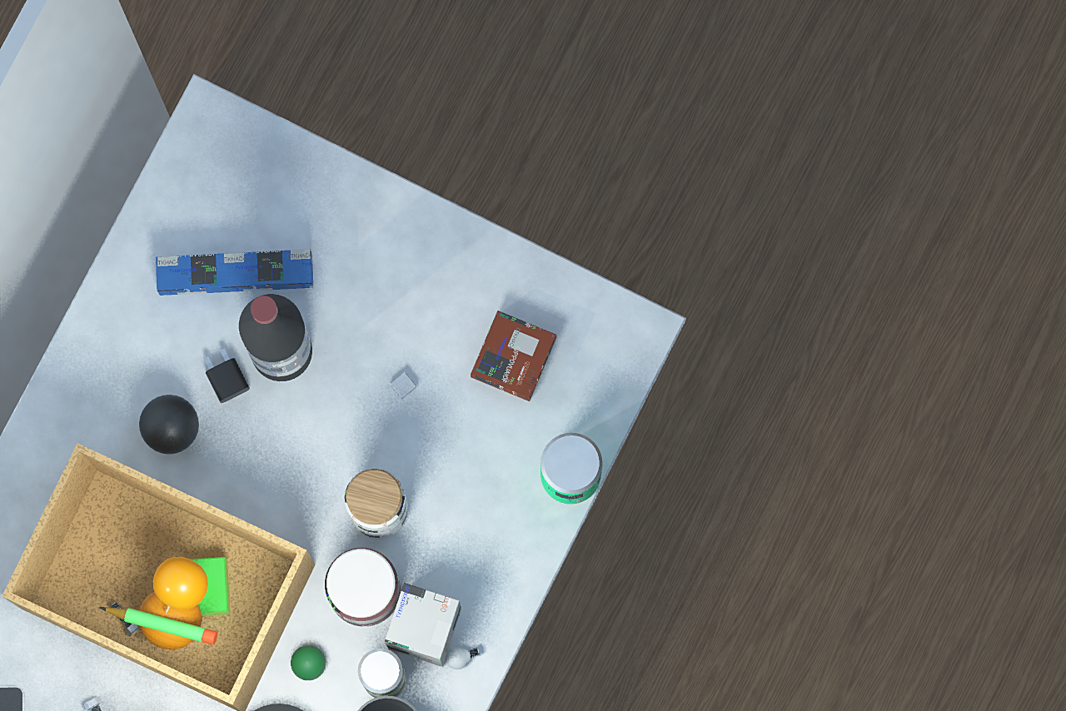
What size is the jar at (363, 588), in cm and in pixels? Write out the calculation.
True size ≈ 9.4 cm
Edges: (345, 552), (380, 622)
Size in the image = √((380 − 345)² + (622 − 552)²) = 78 px
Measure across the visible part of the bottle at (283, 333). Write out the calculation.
True size ≈ 7.4 cm
Edges: (246, 349), (305, 325)
Size in the image = √((305 − 246)² + (349 − 325)²) = 64 px
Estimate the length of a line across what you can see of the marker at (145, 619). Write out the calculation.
True size ≈ 14.8 cm
Edges: (99, 607), (216, 638)
Size in the image = √((216 − 99)² + (638 − 607)²) = 121 px
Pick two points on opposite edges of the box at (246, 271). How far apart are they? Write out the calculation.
True size ≈ 19.1 cm
Edges: (157, 276), (312, 268)
Size in the image = √((312 − 157)² + (276 − 268)²) = 155 px
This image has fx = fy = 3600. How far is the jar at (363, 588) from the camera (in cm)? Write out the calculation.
Depth = focal length × true size ÷ size in the image = 3600 × 9.4 ÷ 78 = 433.8 cm
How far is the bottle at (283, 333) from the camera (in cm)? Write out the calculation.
Depth = focal length × true size ÷ size in the image = 3600 × 7.4 ÷ 64 = 416.2 cm
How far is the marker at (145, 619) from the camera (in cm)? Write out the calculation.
Depth = focal length × true size ÷ size in the image = 3600 × 14.8 ÷ 121 = 440.3 cm
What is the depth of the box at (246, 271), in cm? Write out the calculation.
Depth = focal length × true size ÷ size in the image = 3600 × 19.1 ÷ 155 = 443.6 cm
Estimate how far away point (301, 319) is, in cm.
425.0
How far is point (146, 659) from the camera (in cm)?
420.3
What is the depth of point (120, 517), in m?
4.397
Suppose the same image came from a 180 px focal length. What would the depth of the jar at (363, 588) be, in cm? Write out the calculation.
Depth = focal length × true size ÷ size in the image = 180 × 9.4 ÷ 78 = 21.7 cm
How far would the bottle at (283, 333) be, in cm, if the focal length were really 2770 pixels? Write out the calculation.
Depth = focal length × true size ÷ size in the image = 2770 × 7.4 ÷ 64 = 320.3 cm
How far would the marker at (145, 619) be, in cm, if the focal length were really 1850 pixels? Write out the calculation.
Depth = focal length × true size ÷ size in the image = 1850 × 14.8 ÷ 121 = 226.3 cm
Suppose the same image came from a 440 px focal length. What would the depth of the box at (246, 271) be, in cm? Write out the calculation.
Depth = focal length × true size ÷ size in the image = 440 × 19.1 ÷ 155 = 54.2 cm
